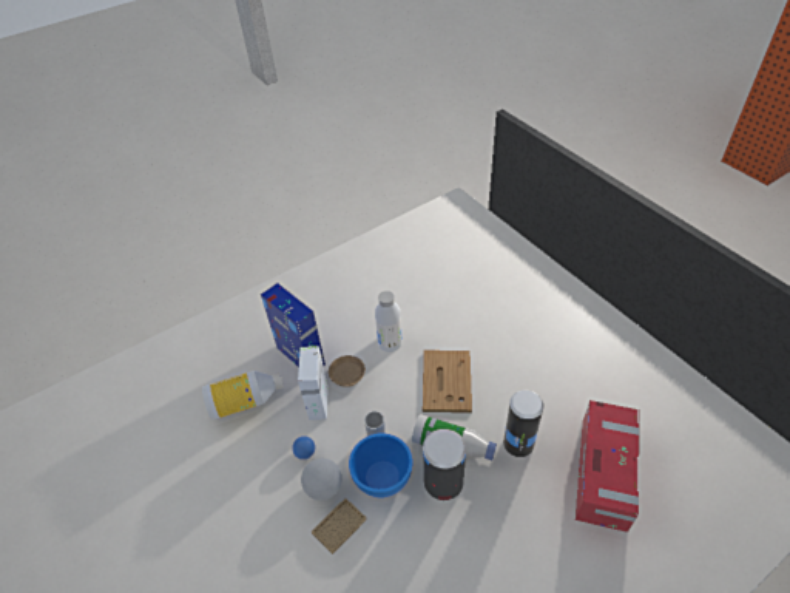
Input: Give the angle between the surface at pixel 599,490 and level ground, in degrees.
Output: 0
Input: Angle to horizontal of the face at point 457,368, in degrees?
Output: 1
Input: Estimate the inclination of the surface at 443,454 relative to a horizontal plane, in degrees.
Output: 1
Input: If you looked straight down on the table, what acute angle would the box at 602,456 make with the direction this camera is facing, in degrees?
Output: 18
